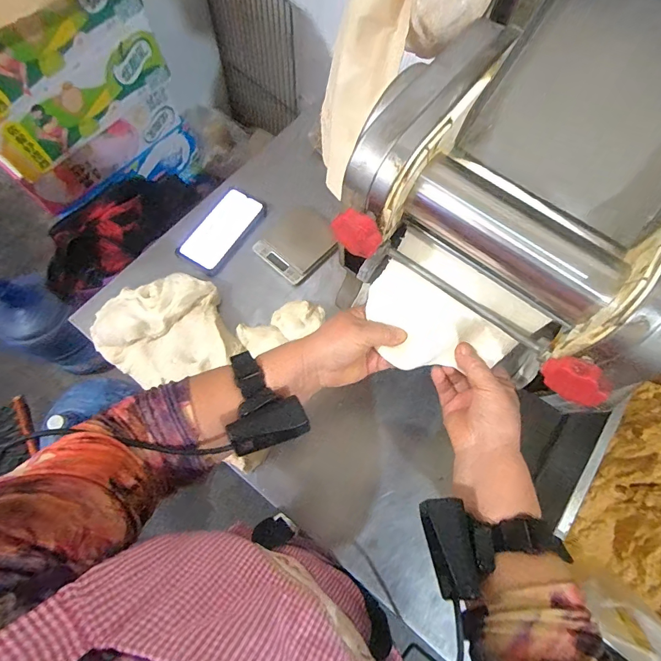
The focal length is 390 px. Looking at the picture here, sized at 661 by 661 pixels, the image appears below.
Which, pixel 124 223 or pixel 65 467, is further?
pixel 124 223

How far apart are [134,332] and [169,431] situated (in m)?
0.27

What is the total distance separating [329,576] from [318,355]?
0.809 ft

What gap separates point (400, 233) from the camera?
411 mm

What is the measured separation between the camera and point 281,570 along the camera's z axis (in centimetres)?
29.5

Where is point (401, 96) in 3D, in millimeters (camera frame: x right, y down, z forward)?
(60, -198, 331)

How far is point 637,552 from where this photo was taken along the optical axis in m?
0.45

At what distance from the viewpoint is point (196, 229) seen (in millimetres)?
679

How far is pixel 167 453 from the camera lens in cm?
34.4

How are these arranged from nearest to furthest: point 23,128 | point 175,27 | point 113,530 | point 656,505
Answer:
point 113,530
point 656,505
point 23,128
point 175,27

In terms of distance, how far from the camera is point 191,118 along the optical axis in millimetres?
1048

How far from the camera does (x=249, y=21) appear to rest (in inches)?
40.41

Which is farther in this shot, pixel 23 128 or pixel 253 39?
pixel 253 39

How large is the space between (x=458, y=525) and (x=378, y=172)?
29.0 cm

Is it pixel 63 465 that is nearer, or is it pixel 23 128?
pixel 63 465

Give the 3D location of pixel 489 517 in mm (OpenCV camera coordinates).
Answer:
(131, 154, 324)

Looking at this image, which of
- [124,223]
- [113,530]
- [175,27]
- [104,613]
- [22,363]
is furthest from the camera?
[22,363]

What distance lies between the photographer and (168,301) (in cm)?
57.9

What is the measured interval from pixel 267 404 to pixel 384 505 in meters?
0.29

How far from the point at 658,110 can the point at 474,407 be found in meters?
0.30

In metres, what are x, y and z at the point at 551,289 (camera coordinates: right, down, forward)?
(0.201, -0.037, 0.357)

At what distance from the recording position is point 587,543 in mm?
465

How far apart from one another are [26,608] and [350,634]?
0.685ft
